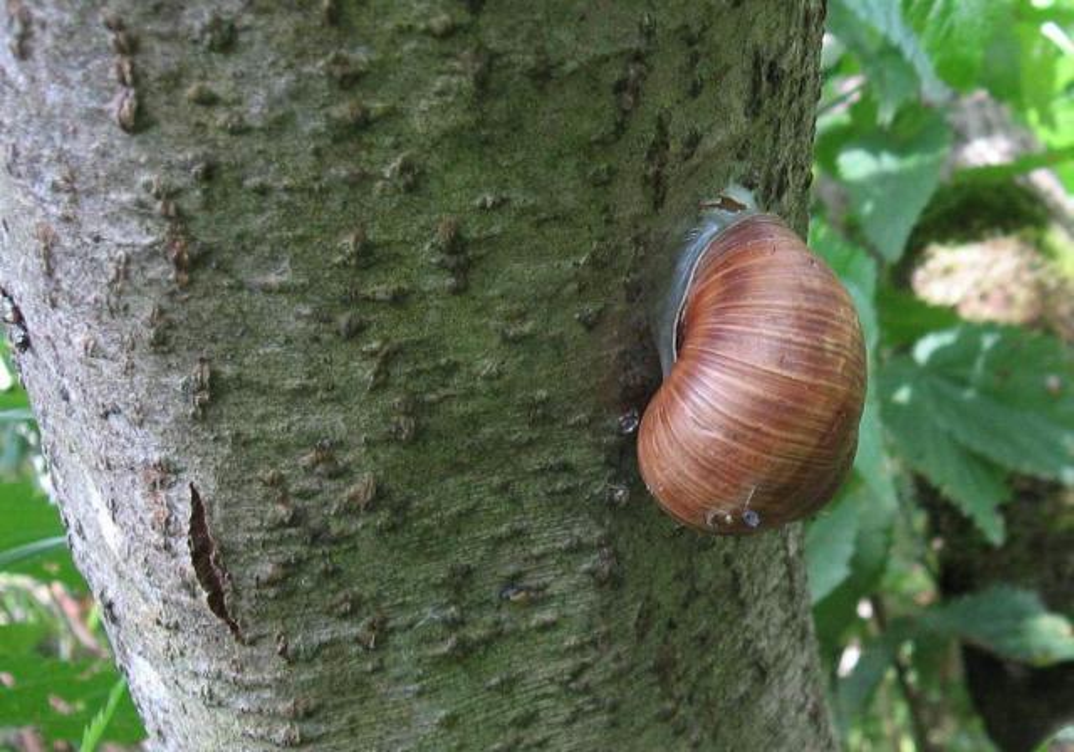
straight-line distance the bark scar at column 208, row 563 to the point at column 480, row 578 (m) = 0.035
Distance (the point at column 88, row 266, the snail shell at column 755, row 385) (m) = 0.081
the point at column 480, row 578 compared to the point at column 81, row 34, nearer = point at column 81, row 34
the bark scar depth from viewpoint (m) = 0.188
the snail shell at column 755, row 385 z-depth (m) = 0.183
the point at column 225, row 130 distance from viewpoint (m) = 0.163
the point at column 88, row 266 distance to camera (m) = 0.173
